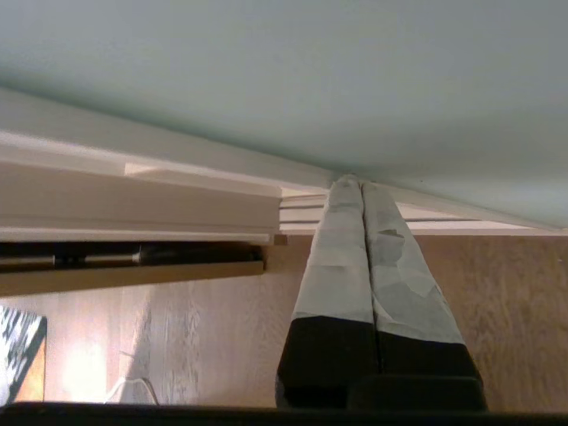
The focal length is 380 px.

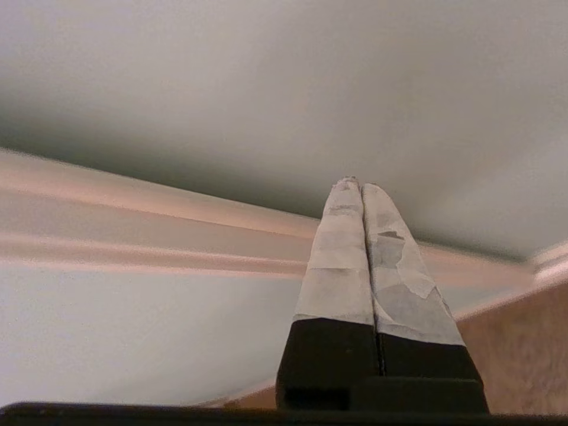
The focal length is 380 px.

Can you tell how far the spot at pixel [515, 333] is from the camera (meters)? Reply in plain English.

About 0.68 metres from the camera.

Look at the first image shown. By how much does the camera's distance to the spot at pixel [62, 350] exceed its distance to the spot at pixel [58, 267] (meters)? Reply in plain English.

Depth difference is 1.41 metres.

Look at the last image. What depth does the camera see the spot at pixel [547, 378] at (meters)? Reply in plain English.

About 0.63 metres from the camera.

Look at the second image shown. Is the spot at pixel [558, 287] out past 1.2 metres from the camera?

no

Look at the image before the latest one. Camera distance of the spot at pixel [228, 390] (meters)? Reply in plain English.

About 1.31 metres from the camera.

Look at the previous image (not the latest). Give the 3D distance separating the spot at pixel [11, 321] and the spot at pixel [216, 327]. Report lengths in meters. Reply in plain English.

I'd say 2.25 metres.

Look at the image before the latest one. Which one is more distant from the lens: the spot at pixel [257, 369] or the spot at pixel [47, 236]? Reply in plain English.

The spot at pixel [257, 369] is deeper.

